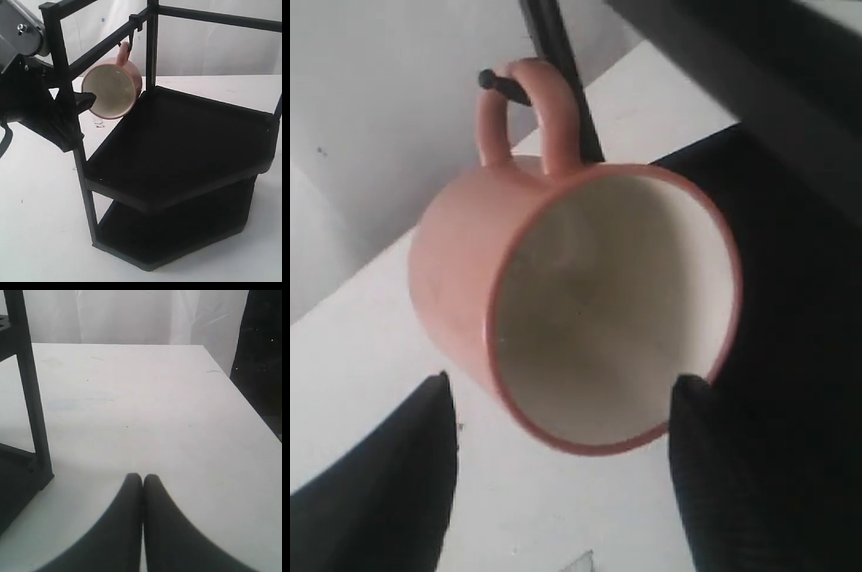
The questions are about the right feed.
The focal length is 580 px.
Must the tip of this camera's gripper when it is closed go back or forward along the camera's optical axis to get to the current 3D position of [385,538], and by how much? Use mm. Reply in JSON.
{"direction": "back", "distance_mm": 44}

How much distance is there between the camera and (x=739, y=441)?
0.09 meters

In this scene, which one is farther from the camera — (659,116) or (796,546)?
(659,116)

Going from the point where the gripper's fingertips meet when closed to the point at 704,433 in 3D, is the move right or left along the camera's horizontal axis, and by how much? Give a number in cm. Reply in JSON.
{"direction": "right", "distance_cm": 2.3}

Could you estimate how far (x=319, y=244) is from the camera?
63.5cm

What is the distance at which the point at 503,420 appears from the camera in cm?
44.1

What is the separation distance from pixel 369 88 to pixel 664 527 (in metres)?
0.50

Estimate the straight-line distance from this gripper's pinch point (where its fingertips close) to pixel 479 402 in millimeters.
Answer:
352

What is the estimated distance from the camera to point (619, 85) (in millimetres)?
742

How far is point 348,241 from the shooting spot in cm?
65.5

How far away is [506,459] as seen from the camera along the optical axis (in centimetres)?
41.7

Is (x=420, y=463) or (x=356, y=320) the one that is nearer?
(x=420, y=463)

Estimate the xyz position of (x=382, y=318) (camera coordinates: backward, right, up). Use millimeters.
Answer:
(-564, -187, -32)

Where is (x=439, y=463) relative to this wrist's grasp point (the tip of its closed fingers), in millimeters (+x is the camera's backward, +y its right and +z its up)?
(17, -21, -5)

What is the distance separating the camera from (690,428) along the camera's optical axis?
0.10 meters

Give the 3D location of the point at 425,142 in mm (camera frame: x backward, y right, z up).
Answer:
(-662, -173, 165)

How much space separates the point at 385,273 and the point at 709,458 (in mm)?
566

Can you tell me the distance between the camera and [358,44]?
56.9 cm

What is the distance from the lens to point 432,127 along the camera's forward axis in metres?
0.66

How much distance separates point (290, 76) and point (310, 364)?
27.4 cm

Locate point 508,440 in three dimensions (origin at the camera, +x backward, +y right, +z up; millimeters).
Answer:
(-428, -49, -111)

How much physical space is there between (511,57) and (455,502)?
498mm

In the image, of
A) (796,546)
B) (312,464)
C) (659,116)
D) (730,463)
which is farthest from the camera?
(659,116)

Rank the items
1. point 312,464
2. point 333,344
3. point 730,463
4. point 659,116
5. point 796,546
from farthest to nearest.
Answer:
point 659,116 > point 333,344 > point 312,464 > point 730,463 > point 796,546

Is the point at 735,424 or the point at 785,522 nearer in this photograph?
the point at 785,522

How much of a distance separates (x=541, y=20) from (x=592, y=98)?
0.62m
